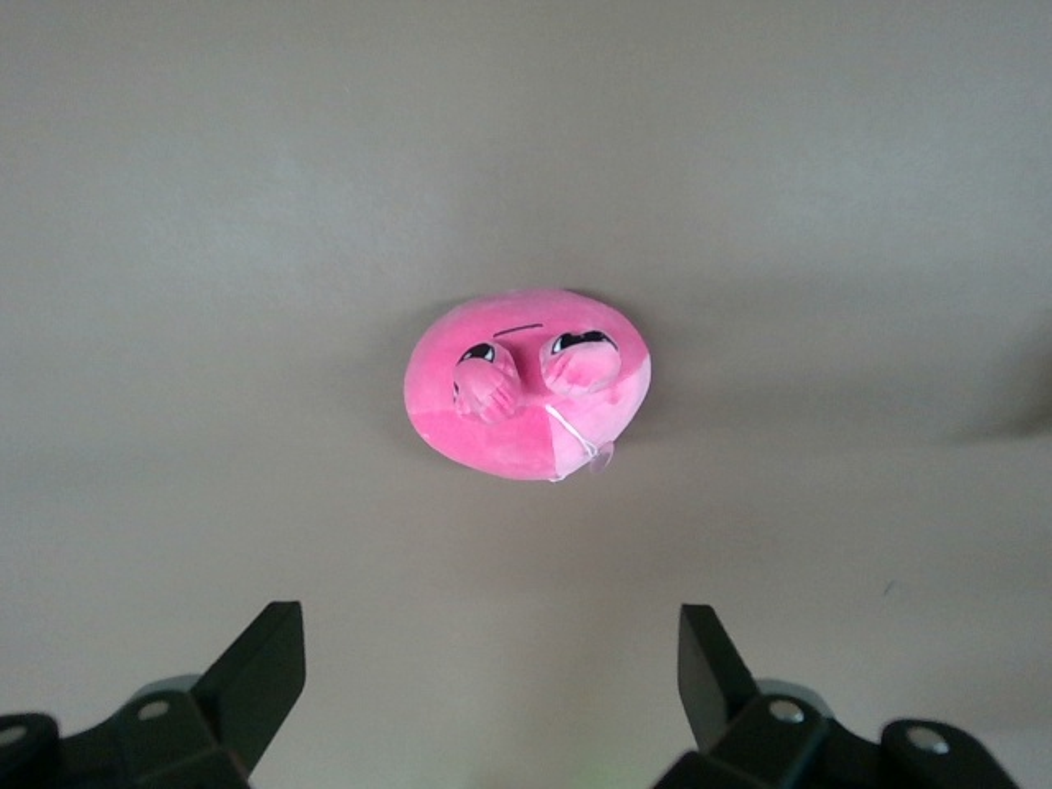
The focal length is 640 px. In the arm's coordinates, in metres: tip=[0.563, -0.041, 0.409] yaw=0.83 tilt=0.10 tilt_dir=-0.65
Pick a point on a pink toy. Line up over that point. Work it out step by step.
Pink toy: at (528, 382)
Going straight down, the gripper lands at: (512, 416)
Offset right in the image ≈ 0.012 m
Offset up in the image ≈ 0.024 m
Image right, in the arm's axes = (cos(yaw), sin(yaw)) = (cos(0.83), sin(0.83)) = (0.675, 0.738)
Image up, in the arm's axes = (-sin(yaw), cos(yaw)) = (-0.738, 0.675)
Move = offset right × image right + offset up × image up = 0.012 × (0.675, 0.738) + 0.024 × (-0.738, 0.675) = (-0.010, 0.025) m
Goal = tip + move = (0.563, -0.041) + (-0.010, 0.025) = (0.553, -0.016) m
Distance to move = √((-0.010)² + 0.025²) = 0.027 m
Lined up before moving (within 0.02 m)? 0.027 ≥ 0.02, so no
